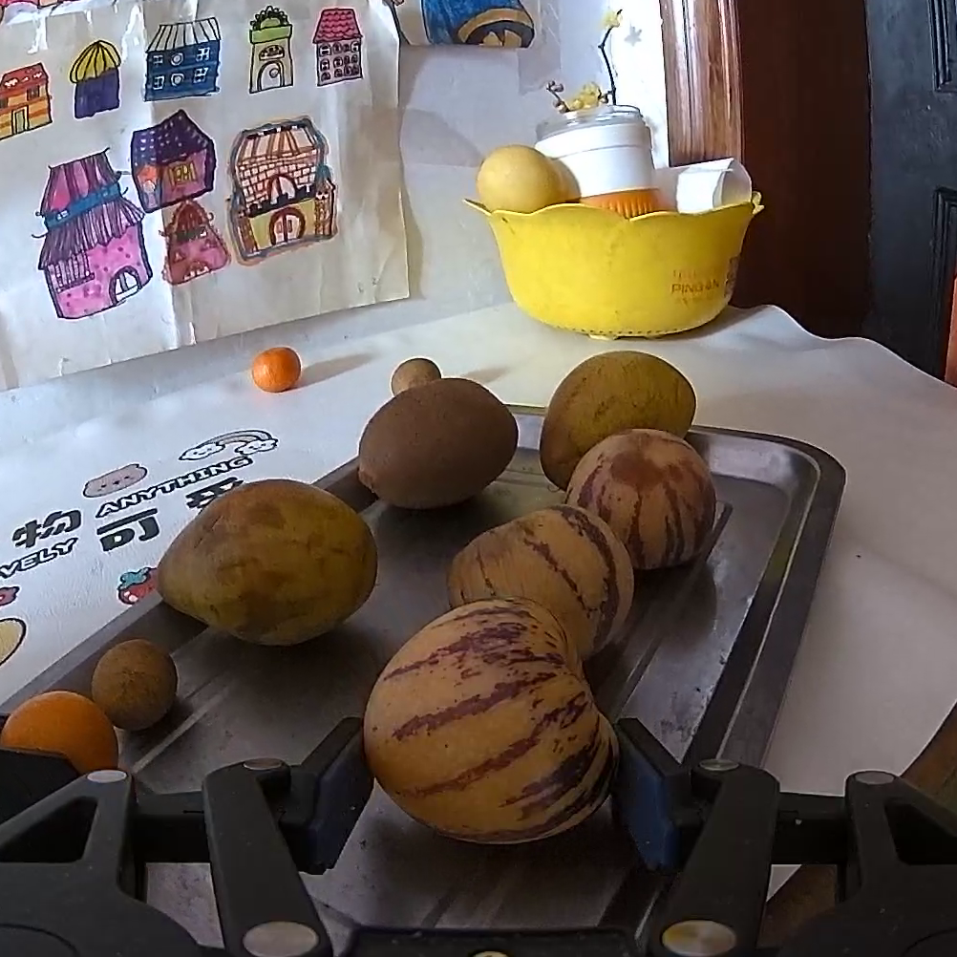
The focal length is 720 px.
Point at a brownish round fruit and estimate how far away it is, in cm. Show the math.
Position in the image: (645, 484)
Opposite edges: (599, 444), (702, 546)
Apparent span = √((702 - 599)² + (546 - 444)²) = 145 px
Actual span ≈ 4.7 cm
Distance = focal length × actual span / apparent span = 720 × 4.7 / 145 = 23.3 cm
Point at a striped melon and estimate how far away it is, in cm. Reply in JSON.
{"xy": [485, 733], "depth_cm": 11.8}
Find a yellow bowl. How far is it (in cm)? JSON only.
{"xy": [581, 268], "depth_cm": 42.7}
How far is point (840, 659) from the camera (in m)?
0.191
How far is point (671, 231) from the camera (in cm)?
39.8
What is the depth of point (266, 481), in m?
0.211
